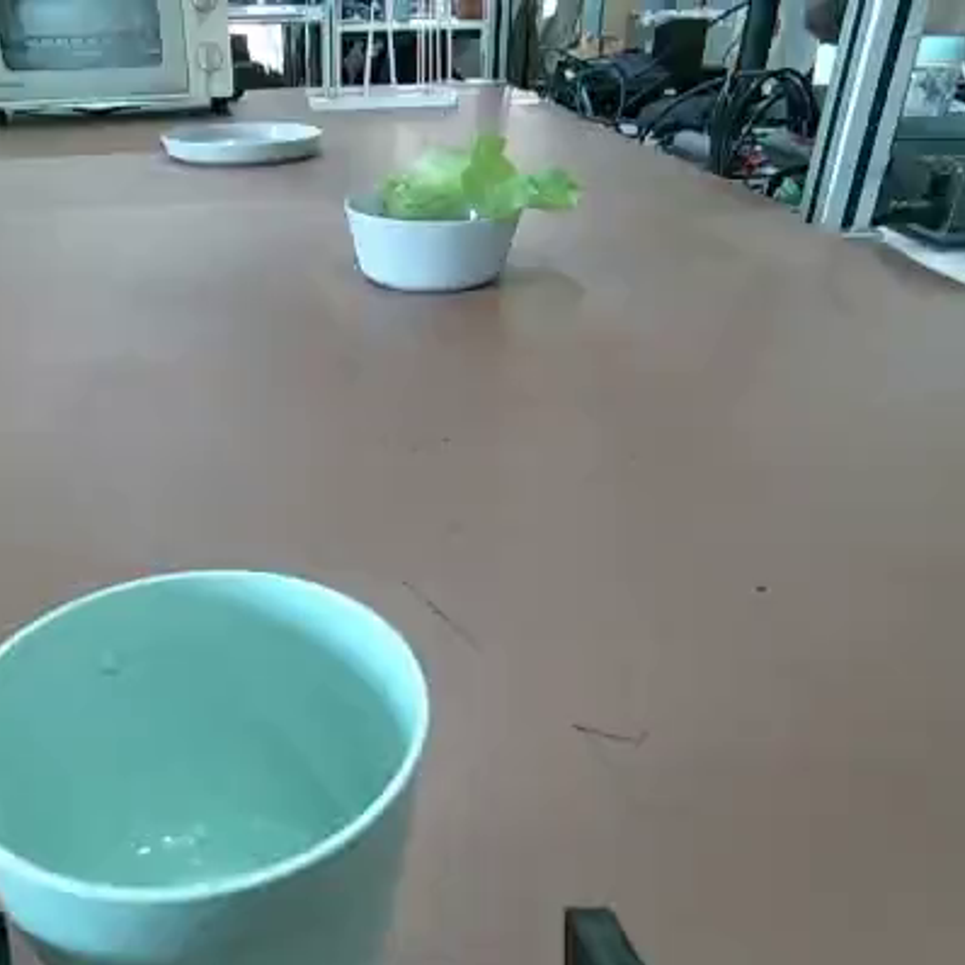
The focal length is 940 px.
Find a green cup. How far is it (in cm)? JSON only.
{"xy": [190, 823], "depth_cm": 20.6}
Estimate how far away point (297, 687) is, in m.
0.19
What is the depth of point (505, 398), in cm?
46.3
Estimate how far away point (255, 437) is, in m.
0.43
